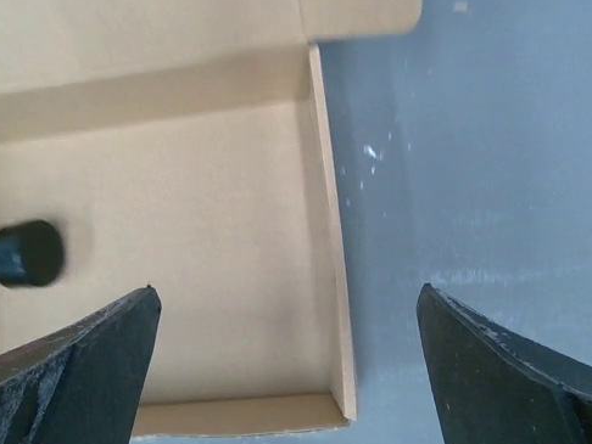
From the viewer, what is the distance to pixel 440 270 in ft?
0.905

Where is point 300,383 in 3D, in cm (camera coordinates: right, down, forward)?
(0.2, 9.5, 27.8)

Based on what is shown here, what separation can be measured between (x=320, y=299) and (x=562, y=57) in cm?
20.2

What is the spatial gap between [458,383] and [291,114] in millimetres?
215

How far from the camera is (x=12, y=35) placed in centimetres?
24.6

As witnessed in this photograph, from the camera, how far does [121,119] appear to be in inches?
11.95

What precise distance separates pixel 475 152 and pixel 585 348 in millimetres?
126

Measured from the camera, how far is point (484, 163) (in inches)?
11.00

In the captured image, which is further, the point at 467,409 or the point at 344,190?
the point at 344,190

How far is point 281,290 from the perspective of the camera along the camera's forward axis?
0.933ft

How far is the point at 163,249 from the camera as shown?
0.972ft

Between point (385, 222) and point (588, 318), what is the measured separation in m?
0.125

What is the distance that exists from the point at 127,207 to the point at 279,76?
12.7cm

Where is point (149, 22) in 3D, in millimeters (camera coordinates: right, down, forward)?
(-75, -102, 245)

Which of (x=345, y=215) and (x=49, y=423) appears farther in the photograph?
(x=345, y=215)

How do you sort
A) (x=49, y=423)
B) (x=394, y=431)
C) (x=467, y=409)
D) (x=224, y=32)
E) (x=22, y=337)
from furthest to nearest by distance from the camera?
(x=22, y=337)
(x=394, y=431)
(x=224, y=32)
(x=467, y=409)
(x=49, y=423)

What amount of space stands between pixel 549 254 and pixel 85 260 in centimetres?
28.0

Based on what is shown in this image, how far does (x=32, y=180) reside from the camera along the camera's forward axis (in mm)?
314

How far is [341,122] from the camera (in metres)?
0.293

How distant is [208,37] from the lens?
0.241 metres

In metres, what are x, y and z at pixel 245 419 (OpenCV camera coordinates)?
(-0.027, 0.104, 0.249)

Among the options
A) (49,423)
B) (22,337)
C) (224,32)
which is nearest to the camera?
(49,423)
